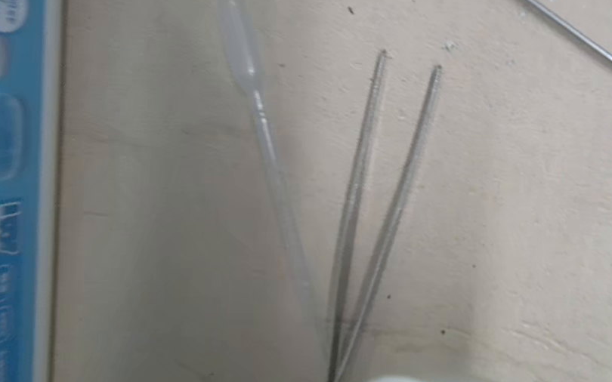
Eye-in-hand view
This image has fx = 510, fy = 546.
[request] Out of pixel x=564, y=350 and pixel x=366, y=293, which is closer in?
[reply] Pixel x=564, y=350.
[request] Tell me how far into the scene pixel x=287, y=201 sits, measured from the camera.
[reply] 0.191 m.
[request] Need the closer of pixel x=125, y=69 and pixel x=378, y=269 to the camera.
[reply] Pixel x=378, y=269.
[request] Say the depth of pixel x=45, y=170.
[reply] 0.217 m.
